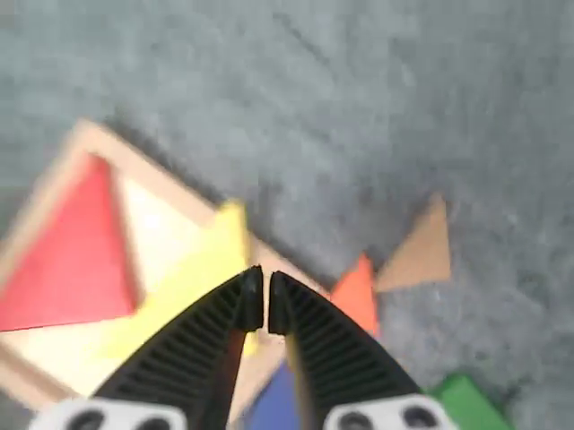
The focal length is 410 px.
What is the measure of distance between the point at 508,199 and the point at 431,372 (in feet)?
0.275

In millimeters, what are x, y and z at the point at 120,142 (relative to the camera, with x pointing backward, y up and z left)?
(-170, 28, 67)

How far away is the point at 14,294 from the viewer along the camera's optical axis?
17.8 centimetres

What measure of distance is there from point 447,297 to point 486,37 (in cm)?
11.1

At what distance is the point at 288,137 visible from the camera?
174 mm

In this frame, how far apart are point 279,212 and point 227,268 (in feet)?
0.107

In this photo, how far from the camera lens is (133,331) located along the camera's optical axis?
0.180m

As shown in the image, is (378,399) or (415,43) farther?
(415,43)

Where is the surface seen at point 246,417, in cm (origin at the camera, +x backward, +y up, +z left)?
(-18.7, -9.5, 1.6)

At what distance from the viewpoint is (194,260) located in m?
0.174

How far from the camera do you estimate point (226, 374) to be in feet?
0.309

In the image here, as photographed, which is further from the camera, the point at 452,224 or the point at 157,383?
the point at 452,224

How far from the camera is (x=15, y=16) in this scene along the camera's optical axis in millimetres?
171

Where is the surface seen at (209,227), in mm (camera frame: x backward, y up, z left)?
(-171, -7, 31)

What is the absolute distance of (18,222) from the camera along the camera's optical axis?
0.180 meters

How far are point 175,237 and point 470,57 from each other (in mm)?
145

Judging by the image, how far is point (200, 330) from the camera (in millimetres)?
96

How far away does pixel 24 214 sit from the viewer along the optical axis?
0.586 ft

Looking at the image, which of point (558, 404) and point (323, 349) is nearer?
point (323, 349)

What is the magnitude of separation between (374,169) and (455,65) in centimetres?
5.3

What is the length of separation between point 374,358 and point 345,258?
0.091m
